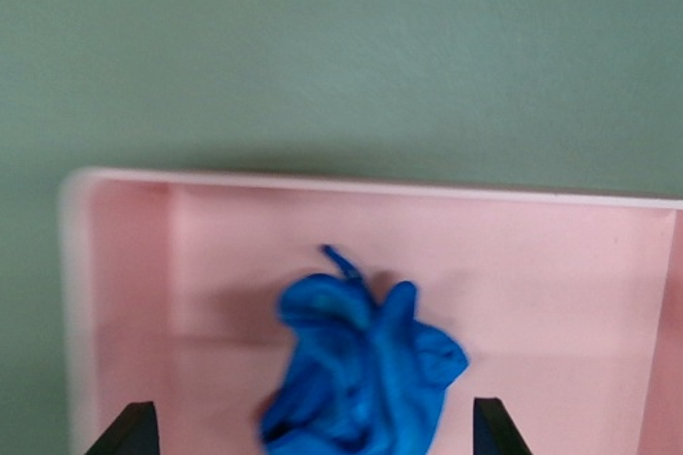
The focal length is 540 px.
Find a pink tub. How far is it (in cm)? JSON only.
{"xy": [556, 281], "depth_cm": 32.0}
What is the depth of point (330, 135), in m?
0.304
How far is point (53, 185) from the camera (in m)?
0.309
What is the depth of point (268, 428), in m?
0.318
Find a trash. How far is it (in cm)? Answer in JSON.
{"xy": [362, 392], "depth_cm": 28.7}
